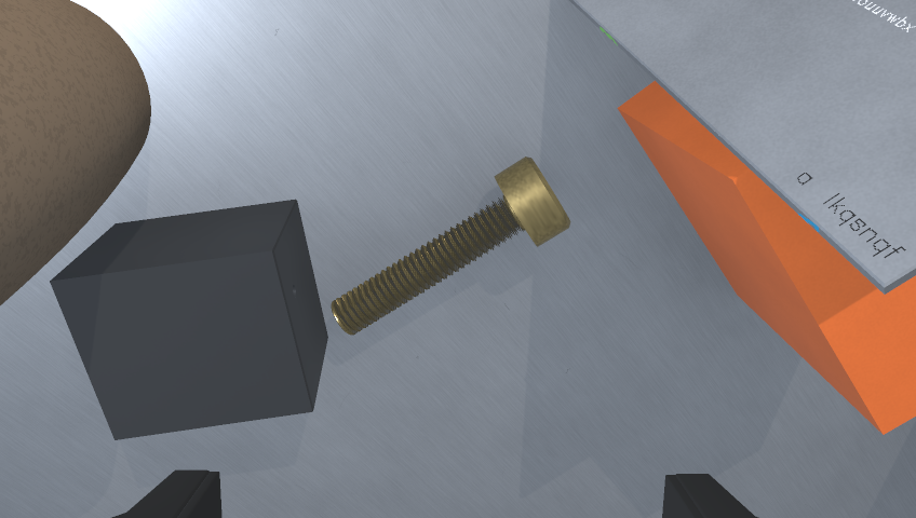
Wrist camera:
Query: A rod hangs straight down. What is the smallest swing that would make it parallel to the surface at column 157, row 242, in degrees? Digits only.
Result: 0
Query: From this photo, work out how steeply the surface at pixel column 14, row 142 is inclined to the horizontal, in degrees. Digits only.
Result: 89
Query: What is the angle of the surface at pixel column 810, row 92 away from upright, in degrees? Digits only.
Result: 27
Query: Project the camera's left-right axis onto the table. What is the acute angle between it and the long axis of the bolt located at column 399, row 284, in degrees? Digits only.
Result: 32
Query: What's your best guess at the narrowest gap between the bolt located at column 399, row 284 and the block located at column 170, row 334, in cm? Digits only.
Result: 0.7
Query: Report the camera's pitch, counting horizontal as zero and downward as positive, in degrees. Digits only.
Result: 66
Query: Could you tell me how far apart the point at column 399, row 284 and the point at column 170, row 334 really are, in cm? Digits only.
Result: 7.9
